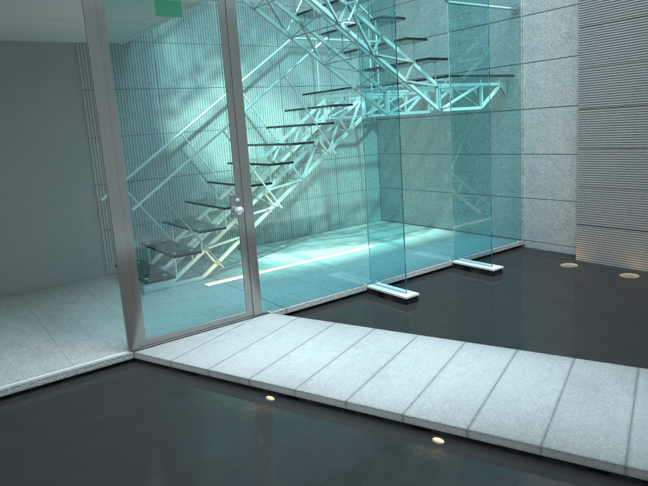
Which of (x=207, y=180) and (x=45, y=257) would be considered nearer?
(x=207, y=180)

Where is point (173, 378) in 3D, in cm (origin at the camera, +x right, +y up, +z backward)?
(-79, -81, -294)

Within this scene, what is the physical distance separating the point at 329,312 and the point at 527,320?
126cm

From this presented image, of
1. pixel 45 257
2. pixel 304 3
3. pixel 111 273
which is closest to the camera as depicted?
pixel 304 3

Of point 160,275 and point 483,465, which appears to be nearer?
point 483,465

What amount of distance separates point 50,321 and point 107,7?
2130mm

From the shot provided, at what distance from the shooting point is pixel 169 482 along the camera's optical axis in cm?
206

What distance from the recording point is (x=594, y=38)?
4.29 m

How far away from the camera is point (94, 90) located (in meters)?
2.93

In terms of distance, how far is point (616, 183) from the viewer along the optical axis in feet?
14.2

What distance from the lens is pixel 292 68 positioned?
3622 mm

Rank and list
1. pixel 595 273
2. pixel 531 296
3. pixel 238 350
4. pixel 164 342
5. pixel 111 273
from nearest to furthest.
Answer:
pixel 238 350 < pixel 164 342 < pixel 531 296 < pixel 595 273 < pixel 111 273

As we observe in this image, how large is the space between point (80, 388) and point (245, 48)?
7.00 ft

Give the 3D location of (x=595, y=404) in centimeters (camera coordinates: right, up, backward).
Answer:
(111, -74, -229)

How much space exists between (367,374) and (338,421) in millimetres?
354

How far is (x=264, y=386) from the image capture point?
2688 mm

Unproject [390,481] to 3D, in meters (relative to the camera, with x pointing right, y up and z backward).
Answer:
(0.24, -0.91, -1.98)

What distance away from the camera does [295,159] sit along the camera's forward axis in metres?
3.71

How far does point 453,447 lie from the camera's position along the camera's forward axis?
2.16 metres

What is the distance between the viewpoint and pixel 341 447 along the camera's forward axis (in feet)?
7.26

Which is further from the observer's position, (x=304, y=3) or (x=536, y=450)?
(x=304, y=3)

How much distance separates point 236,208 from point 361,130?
1130mm

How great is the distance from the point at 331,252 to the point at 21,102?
278 centimetres
